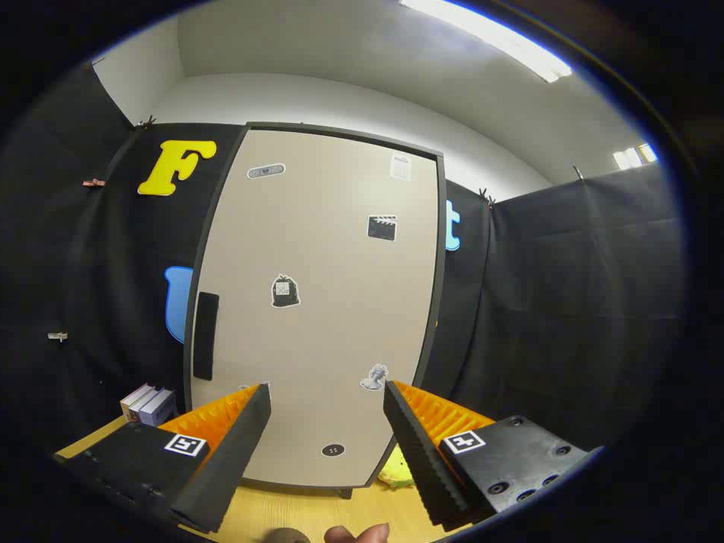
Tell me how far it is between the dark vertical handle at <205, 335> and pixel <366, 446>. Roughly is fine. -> about 35 centimetres
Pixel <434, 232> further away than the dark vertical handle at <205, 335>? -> yes
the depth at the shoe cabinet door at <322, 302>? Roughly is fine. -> about 34 centimetres
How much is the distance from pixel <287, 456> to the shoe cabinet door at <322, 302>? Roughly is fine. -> about 34 centimetres
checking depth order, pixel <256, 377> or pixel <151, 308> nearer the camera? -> pixel <256, 377>
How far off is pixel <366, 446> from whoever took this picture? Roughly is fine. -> about 34 centimetres
